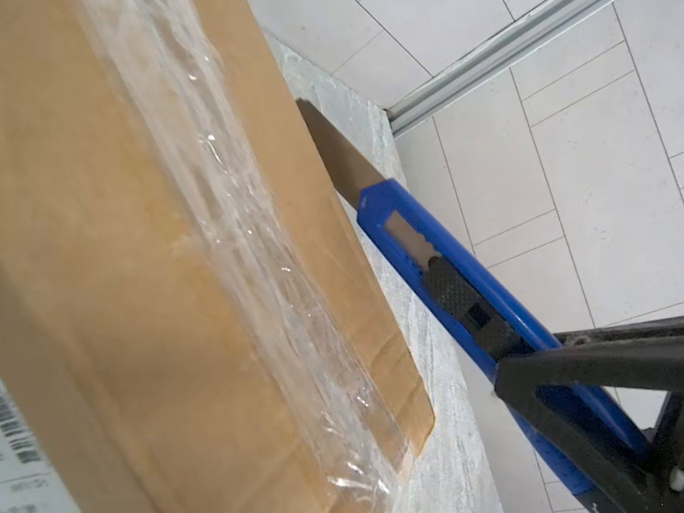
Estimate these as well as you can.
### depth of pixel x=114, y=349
9.8 cm

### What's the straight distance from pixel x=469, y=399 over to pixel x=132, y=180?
66.2 cm

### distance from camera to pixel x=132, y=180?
11.7 cm

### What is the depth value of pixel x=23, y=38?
10.9 cm

